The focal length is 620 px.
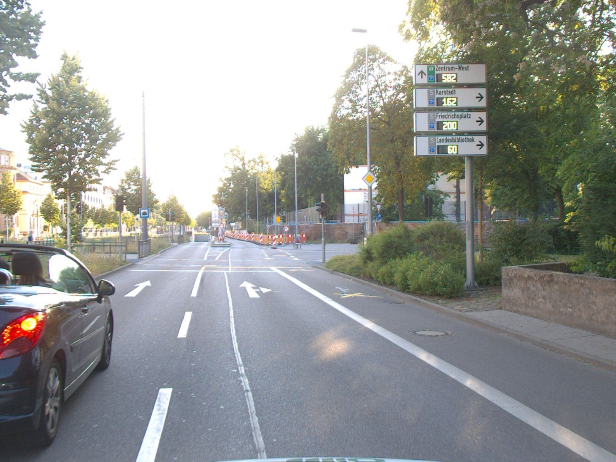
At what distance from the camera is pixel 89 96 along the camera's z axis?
21598 mm

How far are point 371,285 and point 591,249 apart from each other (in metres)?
8.22

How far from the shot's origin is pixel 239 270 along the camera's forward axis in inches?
1028

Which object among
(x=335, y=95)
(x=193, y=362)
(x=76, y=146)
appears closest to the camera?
(x=193, y=362)

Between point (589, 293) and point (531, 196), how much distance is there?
930 inches

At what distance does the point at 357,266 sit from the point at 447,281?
8.60m

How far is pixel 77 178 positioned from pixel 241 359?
16.1m

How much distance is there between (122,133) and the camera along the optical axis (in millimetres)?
21924

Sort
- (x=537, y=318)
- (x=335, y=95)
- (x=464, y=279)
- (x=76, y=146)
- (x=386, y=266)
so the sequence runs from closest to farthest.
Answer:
(x=537, y=318)
(x=464, y=279)
(x=386, y=266)
(x=76, y=146)
(x=335, y=95)

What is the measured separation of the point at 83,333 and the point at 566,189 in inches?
320

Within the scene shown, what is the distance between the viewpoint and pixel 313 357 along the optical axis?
7741 mm

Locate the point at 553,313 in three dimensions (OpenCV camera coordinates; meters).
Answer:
(3.90, 1.24, 9.94)

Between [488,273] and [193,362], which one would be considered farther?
[488,273]

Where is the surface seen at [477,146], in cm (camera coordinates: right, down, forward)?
(421, -201, 1545)

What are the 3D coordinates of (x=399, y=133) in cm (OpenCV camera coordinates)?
(420, -428, 2862)

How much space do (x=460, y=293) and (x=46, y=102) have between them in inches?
617

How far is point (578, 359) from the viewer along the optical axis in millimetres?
7800

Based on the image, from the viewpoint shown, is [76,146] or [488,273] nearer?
[488,273]

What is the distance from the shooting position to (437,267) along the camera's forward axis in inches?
575

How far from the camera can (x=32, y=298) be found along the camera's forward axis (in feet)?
14.1

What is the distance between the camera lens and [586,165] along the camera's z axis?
10312 mm

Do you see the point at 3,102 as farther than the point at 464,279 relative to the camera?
No

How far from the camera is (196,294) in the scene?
15.6 meters
